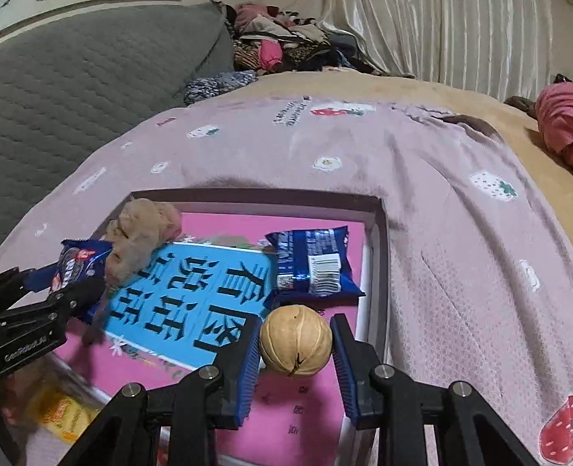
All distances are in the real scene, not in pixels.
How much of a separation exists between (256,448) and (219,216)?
22.3 cm

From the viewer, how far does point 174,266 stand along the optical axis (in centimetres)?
23.0

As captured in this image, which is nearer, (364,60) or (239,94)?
(239,94)

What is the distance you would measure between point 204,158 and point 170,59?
89.0cm

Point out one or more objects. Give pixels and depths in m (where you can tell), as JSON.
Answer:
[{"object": "tan walnut", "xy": [295, 341], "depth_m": 0.100}, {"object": "lilac strawberry-print blanket", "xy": [449, 221], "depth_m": 0.224}, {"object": "yellow wrapped sweet", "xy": [60, 413]}]

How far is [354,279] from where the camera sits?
0.19 metres

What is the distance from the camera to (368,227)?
228 millimetres

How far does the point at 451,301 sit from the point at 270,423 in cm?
15.0

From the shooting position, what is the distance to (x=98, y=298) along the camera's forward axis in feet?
0.55

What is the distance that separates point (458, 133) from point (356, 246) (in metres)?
0.39

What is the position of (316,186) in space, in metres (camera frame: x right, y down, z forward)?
(0.033, -0.052, 0.288)

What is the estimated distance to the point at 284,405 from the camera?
13.0 centimetres

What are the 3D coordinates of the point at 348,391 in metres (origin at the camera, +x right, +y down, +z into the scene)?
(0.019, 0.050, 0.070)

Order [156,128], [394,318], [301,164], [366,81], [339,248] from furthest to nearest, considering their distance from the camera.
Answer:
[366,81] > [156,128] > [301,164] > [339,248] > [394,318]

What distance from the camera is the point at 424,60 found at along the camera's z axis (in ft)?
5.53

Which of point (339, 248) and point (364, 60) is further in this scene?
point (364, 60)

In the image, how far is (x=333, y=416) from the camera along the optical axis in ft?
0.40

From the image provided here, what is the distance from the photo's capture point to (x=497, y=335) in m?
0.13
